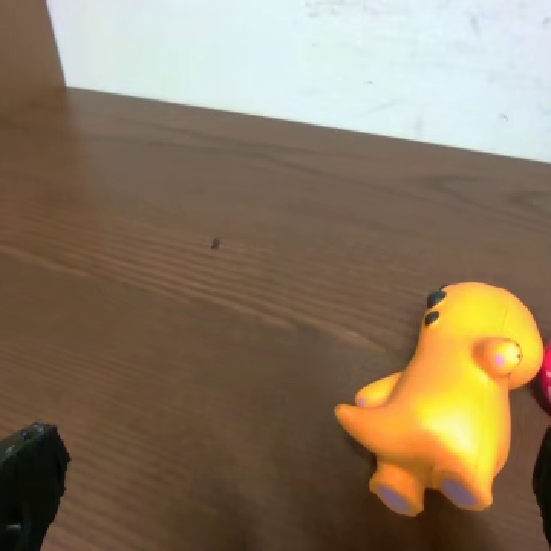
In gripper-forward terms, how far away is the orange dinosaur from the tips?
about 3.7 in
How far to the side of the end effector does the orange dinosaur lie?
right 2.3 in
